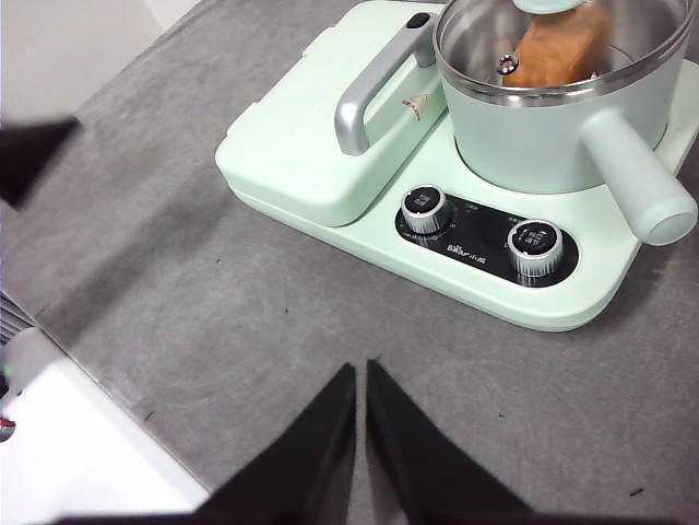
Does the point at <335, 509> or the point at <143, 482> sit farther from the camera?
The point at <143, 482>, I'd say.
Checking: how far is the point at <75, 337> from my camera right now? I need it in m. Round it.
I'd say 0.50m.
Work out how far the point at <240, 174> is from the camera's viewpoint. I need it in m. Round it.
0.43m from the camera.
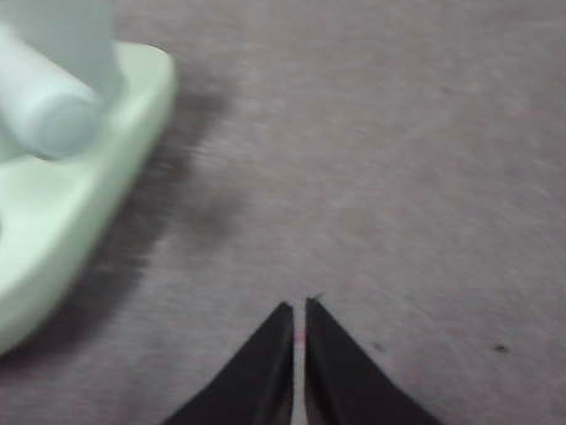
Does the point at <181, 172> or the point at <362, 11> sit farther from the camera?
The point at <362, 11>, I'd say.
Checking: how far is the point at <331, 166> from my camera right now? I need it in m. Round it.
I'd say 0.36m.
Work out how far the point at <212, 34> is from the camera's viewpoint. I need it in m. Round it.
0.55m from the camera.
